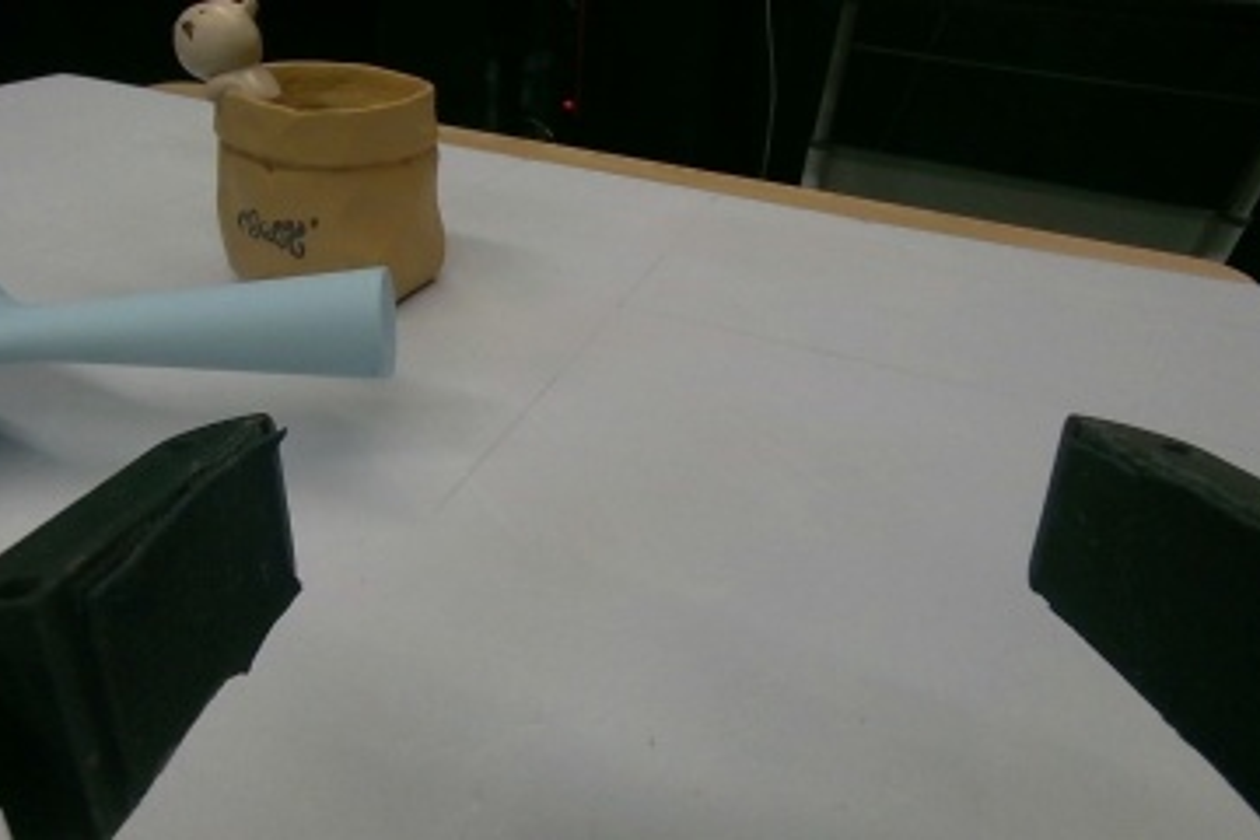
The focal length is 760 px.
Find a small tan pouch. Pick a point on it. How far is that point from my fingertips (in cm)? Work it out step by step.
Where the fingertips would meet: pixel (656, 464), depth ~ 11.2 cm
Small tan pouch: pixel (327, 152), depth ~ 25.0 cm
Forward = object depth - fingertip depth = 25.0 - 11.2 = 13.8 cm
Right of the fingertips ~ -9.8 cm
Down from the fingertips ~ -9.5 cm
Total distance = sqrt(forward**2 + right**2 + down**2) = sqrt(13.8**2 + (-9.8)**2 + (-9.5)**2) = 19.4 cm
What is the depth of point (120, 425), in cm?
22.8
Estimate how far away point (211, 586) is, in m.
0.07
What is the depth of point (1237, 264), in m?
1.36
